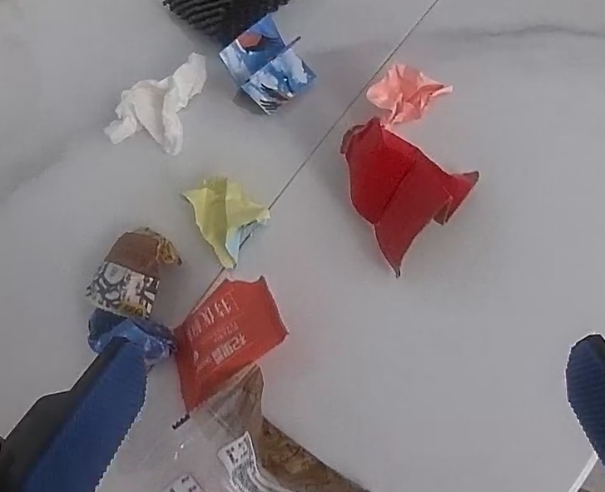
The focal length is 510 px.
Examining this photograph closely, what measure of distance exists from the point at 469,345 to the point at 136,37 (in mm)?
406

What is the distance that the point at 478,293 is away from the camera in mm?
272

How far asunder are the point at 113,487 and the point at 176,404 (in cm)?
6.8

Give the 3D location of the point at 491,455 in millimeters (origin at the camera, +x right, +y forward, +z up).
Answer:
(92, 233, -108)

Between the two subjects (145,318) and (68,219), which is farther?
(68,219)

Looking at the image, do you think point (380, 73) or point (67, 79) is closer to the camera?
point (380, 73)

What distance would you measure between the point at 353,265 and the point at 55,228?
0.230 metres

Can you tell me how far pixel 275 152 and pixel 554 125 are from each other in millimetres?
192

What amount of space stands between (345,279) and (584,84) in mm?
223

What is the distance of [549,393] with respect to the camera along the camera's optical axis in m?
0.239

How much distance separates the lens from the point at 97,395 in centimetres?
9.1

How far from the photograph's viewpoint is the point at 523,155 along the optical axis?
303 mm

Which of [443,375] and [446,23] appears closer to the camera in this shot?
[443,375]

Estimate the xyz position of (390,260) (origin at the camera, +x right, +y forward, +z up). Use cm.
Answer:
(4.9, 28.5, -0.9)

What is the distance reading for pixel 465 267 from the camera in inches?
11.06

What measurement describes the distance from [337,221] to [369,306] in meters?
0.059

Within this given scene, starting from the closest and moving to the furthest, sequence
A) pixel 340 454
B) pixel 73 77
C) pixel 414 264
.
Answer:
pixel 340 454
pixel 414 264
pixel 73 77

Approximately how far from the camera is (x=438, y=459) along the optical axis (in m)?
0.239

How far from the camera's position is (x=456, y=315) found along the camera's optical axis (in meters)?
0.270

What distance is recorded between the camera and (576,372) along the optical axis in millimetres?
97

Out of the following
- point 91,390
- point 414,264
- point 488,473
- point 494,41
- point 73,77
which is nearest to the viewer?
point 91,390

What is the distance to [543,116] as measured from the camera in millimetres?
312

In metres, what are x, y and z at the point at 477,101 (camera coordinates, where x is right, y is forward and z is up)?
(0.119, 0.329, 0.098)
